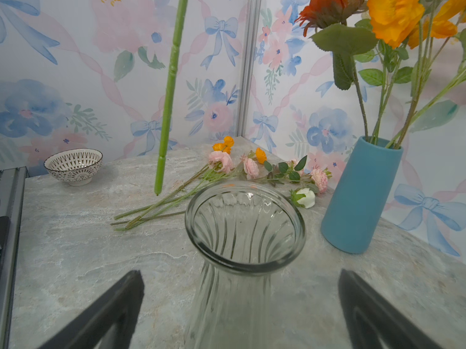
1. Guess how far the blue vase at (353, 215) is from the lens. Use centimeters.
40.1 cm
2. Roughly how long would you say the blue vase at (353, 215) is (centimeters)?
22.2 cm
